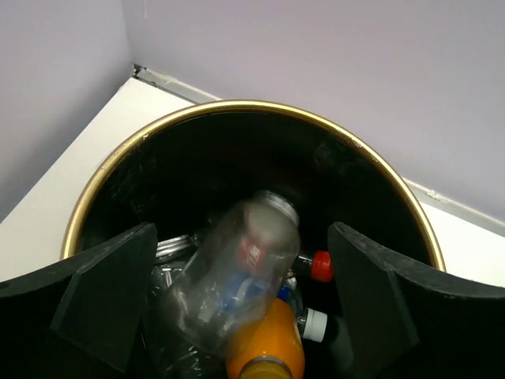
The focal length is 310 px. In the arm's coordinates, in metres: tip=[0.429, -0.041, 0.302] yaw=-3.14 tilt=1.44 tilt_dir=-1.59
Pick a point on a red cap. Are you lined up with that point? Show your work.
Red cap: pixel (321, 268)
Going straight down, the gripper lands at: (202, 323)
Gap right in the picture ≈ 0.098 m
Gap up in the picture ≈ 0.028 m
Picture right, in the arm's axes = (cos(yaw), sin(yaw)) = (cos(-3.14), sin(-3.14)) = (-1.000, -0.002)
Picture up, in the arm's axes = (-sin(yaw), cos(yaw)) = (0.002, -1.000)
Move = gap right × picture right + gap up × picture up = 0.098 × (-1.000, -0.002) + 0.028 × (0.002, -1.000) = (-0.098, -0.028) m
Goal = tip + move = (0.429, -0.041) + (-0.098, -0.028) = (0.331, -0.069) m
Length of the move = √((-0.098)² + (-0.028)²) = 0.102 m
Lined up (within 0.02 m)? 0.102 ≥ 0.02, so no
